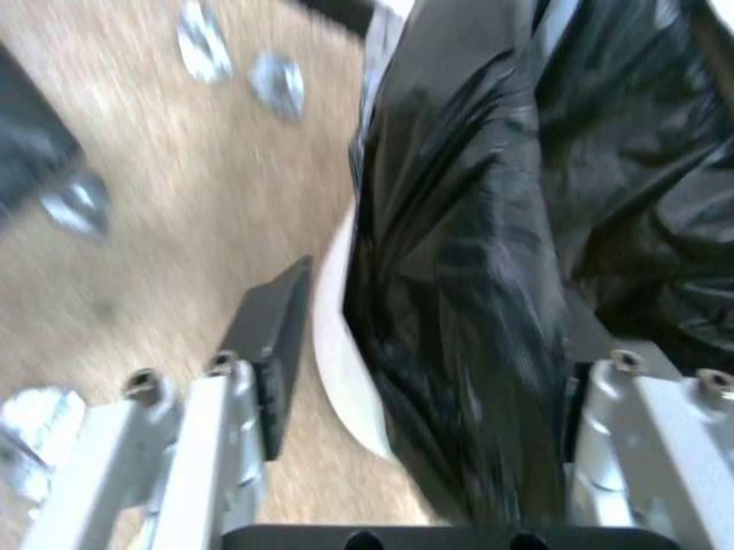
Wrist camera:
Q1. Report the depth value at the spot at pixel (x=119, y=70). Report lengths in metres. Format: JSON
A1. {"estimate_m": 0.338}

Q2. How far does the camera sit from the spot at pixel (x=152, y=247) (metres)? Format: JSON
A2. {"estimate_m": 0.329}

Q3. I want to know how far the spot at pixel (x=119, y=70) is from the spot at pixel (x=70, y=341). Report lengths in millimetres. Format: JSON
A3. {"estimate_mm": 185}

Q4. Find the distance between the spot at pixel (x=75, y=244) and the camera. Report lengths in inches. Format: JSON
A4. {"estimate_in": 11.9}

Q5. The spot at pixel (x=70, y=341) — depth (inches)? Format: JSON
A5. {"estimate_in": 11.5}

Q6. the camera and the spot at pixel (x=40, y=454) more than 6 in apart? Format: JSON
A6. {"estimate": true}

